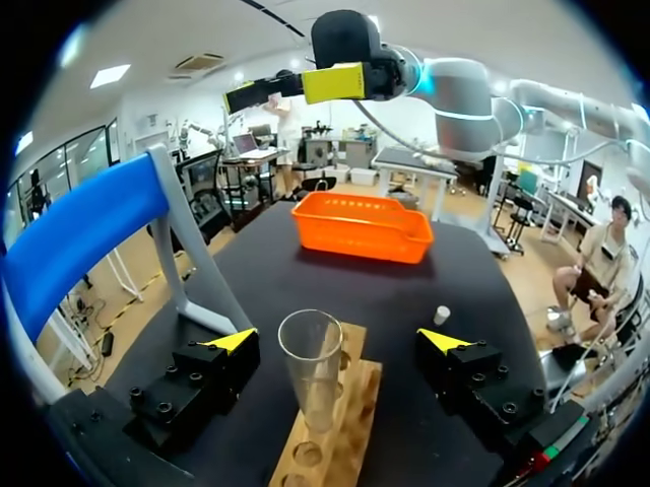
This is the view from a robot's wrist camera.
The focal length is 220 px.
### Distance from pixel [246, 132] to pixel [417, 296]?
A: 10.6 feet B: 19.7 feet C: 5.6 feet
A

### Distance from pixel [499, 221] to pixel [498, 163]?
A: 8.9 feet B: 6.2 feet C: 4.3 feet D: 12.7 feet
C

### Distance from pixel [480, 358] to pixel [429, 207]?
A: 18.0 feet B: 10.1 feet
B

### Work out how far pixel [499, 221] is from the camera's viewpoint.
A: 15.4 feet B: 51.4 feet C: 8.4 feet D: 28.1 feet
C

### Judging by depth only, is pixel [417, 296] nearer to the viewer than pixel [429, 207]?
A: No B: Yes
B

